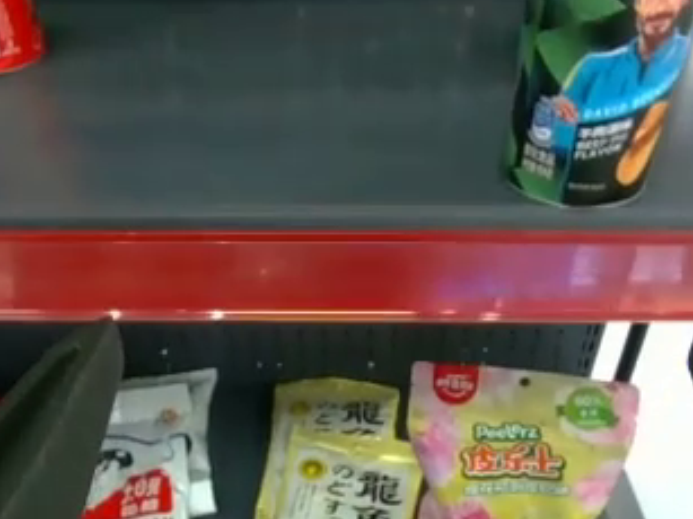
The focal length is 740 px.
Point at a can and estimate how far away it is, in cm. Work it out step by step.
Pixel: (610, 19)
Edges: (520, 56), (671, 94)
Span in the image = √((671 - 520)² + (94 - 56)²) = 156 px
Actual span ≈ 6.0 cm
Distance from the camera = focal length × actual span / span in the image = 740 × 6.0 / 156 = 28.5 cm
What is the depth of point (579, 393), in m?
0.549
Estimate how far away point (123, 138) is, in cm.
37.9
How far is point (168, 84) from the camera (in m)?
0.428
